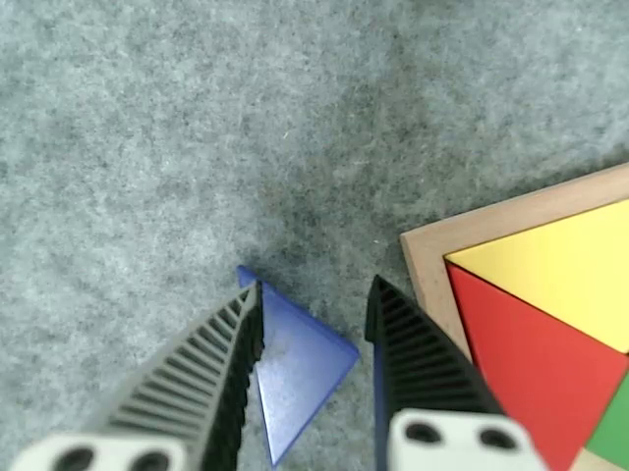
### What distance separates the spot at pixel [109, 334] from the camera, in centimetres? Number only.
15.4

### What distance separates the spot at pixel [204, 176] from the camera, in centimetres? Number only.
14.7

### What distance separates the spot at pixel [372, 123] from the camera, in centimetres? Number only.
14.3

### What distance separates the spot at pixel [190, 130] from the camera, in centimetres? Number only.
14.6

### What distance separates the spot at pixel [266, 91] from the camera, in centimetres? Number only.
14.3

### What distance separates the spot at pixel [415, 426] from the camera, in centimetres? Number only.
7.6

